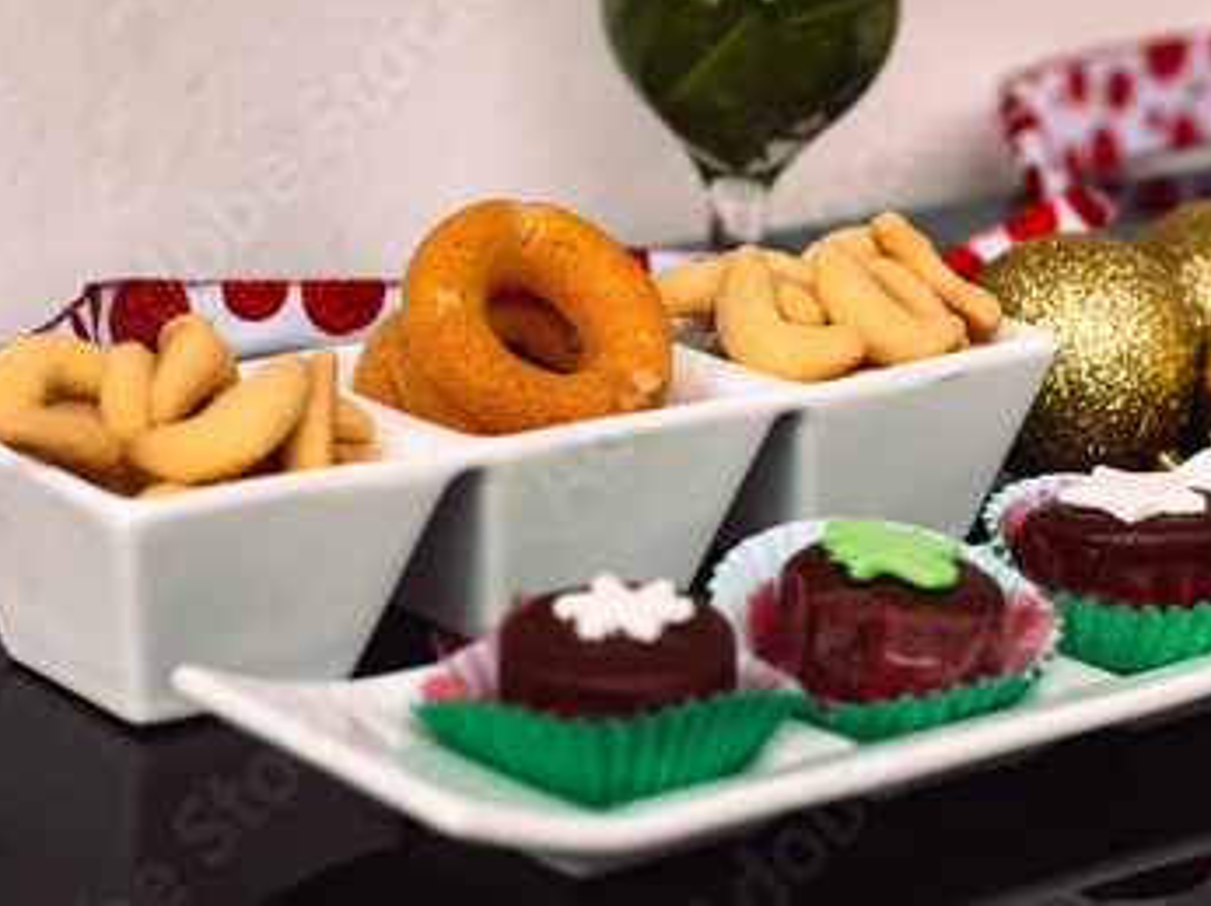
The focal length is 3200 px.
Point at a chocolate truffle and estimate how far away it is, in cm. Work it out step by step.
Location: (614, 652)
Endpoints: (502, 655), (733, 645)
Size in the image = √((733 - 502)² + (655 - 645)²) = 231 px
Real size ≈ 4.3 cm
Distance from the camera = focal length · real size / size in the image = 3200 · 4.3 / 231 = 59.6 cm
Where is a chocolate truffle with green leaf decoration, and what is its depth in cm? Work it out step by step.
Location: (883, 613)
Endpoints: (775, 613), (1002, 617)
Size in the image = √((1002 - 775)² + (617 - 613)²) = 227 px
Real size ≈ 4.5 cm
Distance from the camera = focal length · real size / size in the image = 3200 · 4.5 / 227 = 63.4 cm
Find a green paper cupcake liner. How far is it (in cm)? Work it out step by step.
Location: (614, 743)
Endpoints: (446, 743), (785, 718)
Size in the image = √((785 - 446)² + (743 - 718)²) = 340 px
Real size ≈ 6.2 cm
Distance from the camera = focal length · real size / size in the image = 3200 · 6.2 / 340 = 58.4 cm
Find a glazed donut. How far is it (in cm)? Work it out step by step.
Location: (554, 281)
Endpoints: (411, 267), (670, 372)
Size in the image = √((670 - 411)² + (372 - 267)²) = 279 px
Real size ≈ 6.0 cm
Distance from the camera = focal length · real size / size in the image = 3200 · 6.0 / 279 = 68.8 cm
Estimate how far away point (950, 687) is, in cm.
62.8
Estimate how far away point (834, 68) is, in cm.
92.5
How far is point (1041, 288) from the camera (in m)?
0.794
